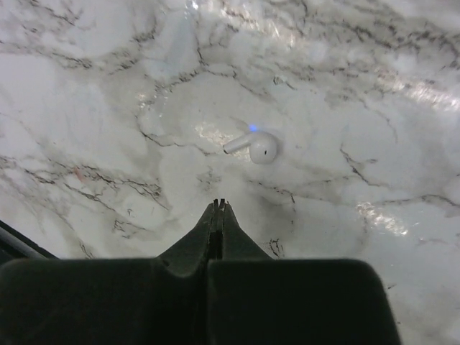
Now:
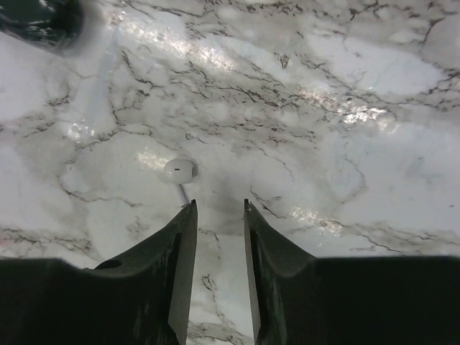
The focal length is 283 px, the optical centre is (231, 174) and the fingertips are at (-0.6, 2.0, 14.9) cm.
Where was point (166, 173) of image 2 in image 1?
[246, 122]
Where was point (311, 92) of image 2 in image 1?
[440, 29]
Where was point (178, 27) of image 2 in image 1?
out of view
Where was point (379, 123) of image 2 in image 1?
out of view
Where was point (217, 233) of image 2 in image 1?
[294, 194]
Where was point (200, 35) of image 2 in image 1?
out of view
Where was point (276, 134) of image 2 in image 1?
[383, 83]
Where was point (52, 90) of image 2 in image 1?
[139, 24]
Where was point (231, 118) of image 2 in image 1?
[330, 60]
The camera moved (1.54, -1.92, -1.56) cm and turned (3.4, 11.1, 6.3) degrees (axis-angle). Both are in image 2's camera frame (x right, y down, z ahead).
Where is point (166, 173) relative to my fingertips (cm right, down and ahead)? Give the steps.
In image 1: (246, 122)
Lens distortion: small
With the camera's turn undone = (246, 122) rotated by (-3.4, -11.1, -6.3) degrees = (186, 140)
Disparity in y = 140 - 173 = -33 px
Pixels from centre = 140 - 174 = -34 px
Depth = (focal length * move down - pixels from centre * move ahead) / disparity = (283 * (-1.92) - (-34) * (-1.56)) / (-33) = (-543.36 - 53.04) / (-33) = -596.4 / (-33) = 18.1 cm
Right of the camera = (x - centre x) * depth / focal length = (166 - 231) * 18.1 / 283 = -4.2 cm
Down from the camera = (y - centre y) * depth / focal length = (173 - 174) * 18.1 / 283 = -0.1 cm
Offset = (right, down, depth) - fingertips = (-4.2, -0.1, 18.1) - (-0.6, 2.0, 14.9) = (-3.6, -2.1, 3.2) cm
Between the fingers? no
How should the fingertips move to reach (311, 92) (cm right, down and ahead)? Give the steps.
In image 1: (440, 29)
Lens distortion: small
With the camera's turn undone = (440, 29) rotated by (-3.4, -11.1, -6.3) degrees = (347, 47)
Disparity in y = 47 - 92 = -45 px
Pixels from centre = 47 - 174 = -127 px
Depth = (focal length * move down - pixels from centre * move ahead) / disparity = (283 * (-1.92) - (-127) * (-1.56)) / (-45) = (-543.36 - 198.12) / (-45) = -741.48 / (-45) = 16.5 cm
Right of the camera = (x - centre x) * depth / focal length = (311 - 231) * 16.5 / 283 = 4.7 cm
Down from the camera = (y - centre y) * depth / focal length = (92 - 174) * 16.5 / 283 = -4.8 cm
Offset = (right, down, depth) - fingertips = (4.7, -4.8, 16.5) - (-0.6, 2.0, 14.9) = (5.3, -6.8, 1.6) cm
Between the fingers? no
